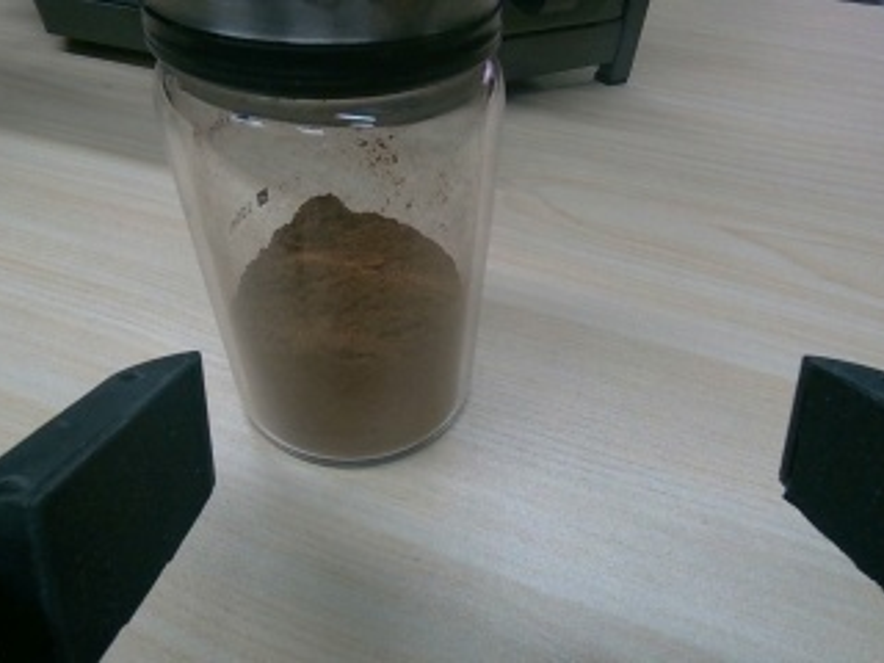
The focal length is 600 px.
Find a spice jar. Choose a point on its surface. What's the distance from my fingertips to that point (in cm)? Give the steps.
Where the fingertips would meet: pixel (485, 366), depth ≈ 11.2 cm
Spice jar: pixel (330, 100), depth ≈ 11.4 cm
Ahead = object depth − fingertip depth = 11.4 − 11.2 = 0.2 cm
Right of the fingertips ≈ -2.9 cm
Down from the fingertips ≈ -5.0 cm
Straight-line distance = √(ahead² + right² + down²) = √(0.2² + (-2.9)² + (-5.0)²) = 5.8 cm
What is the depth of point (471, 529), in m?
0.174
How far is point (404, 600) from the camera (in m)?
0.158
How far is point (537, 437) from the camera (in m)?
0.198
